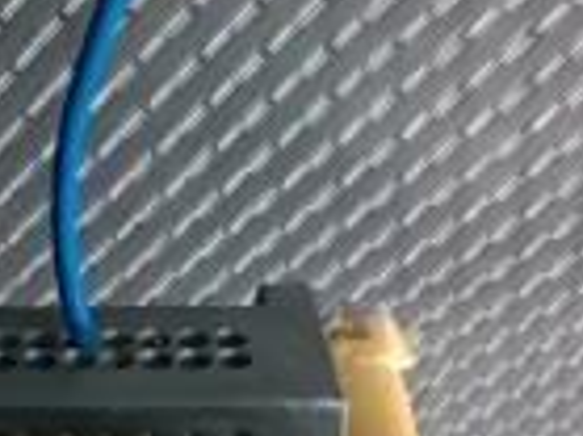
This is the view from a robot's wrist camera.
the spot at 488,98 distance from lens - 40.6 centimeters
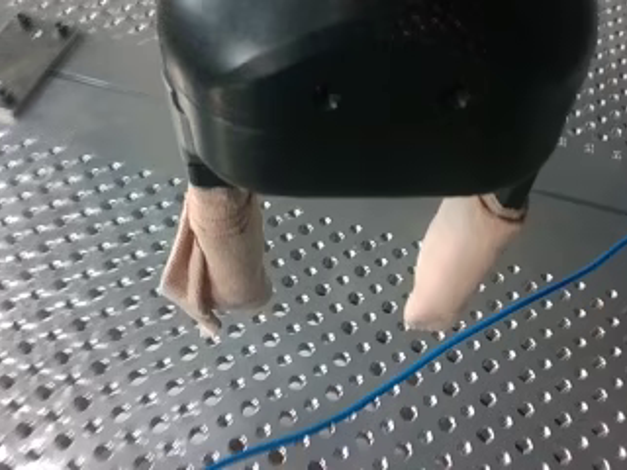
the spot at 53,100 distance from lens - 41.2 centimeters
